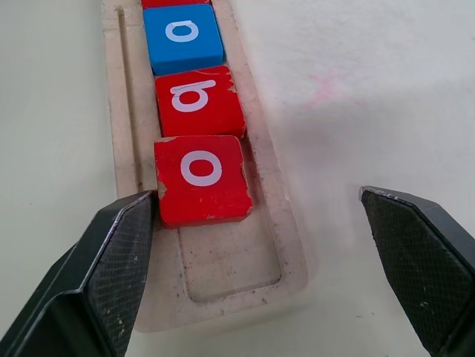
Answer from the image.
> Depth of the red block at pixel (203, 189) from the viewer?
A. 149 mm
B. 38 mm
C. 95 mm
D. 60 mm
C
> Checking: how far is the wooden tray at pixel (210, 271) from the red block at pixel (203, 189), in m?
0.027 m
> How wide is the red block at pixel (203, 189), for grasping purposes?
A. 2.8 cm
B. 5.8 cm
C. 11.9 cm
A
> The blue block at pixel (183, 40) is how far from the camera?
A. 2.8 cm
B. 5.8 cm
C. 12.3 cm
C
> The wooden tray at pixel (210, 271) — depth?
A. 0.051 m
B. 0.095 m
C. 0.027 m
B
